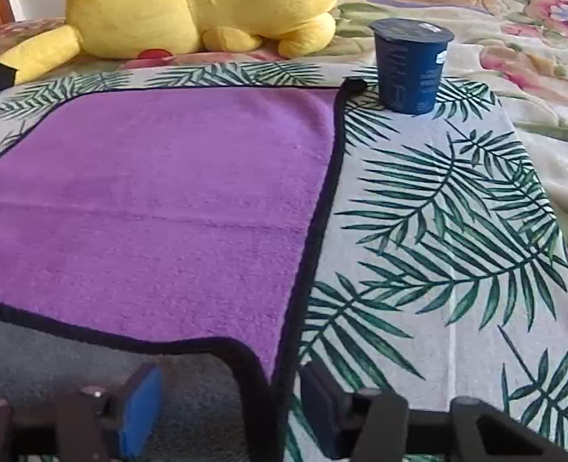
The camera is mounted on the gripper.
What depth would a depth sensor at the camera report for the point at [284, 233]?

23.4 centimetres.

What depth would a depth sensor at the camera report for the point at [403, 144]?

30.5 centimetres.

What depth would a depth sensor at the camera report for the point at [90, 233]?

24.2 centimetres.

